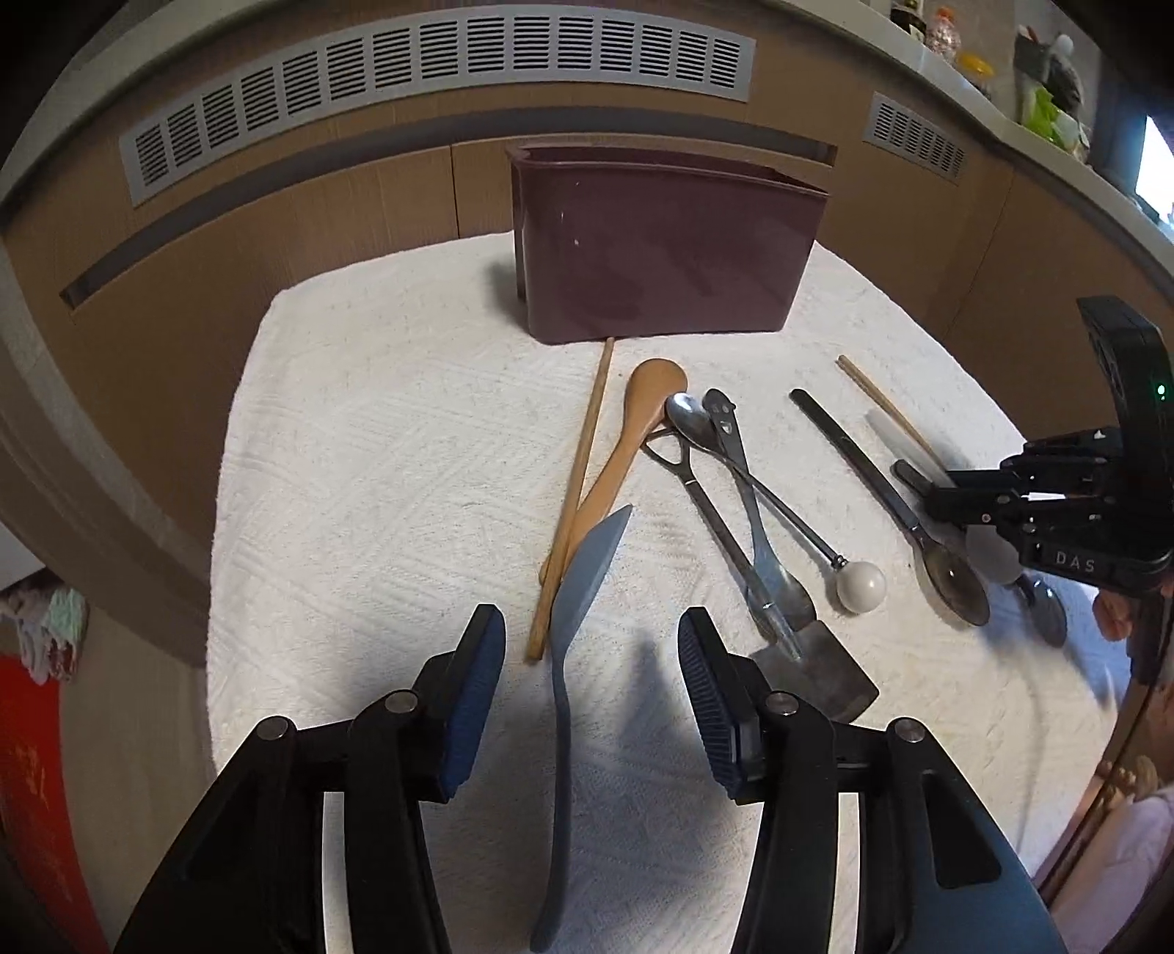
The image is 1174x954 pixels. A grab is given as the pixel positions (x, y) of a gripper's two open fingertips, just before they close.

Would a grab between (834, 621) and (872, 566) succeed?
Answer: Yes

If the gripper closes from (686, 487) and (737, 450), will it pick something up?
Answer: No

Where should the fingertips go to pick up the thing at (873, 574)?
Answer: [[807, 565], [886, 616]]

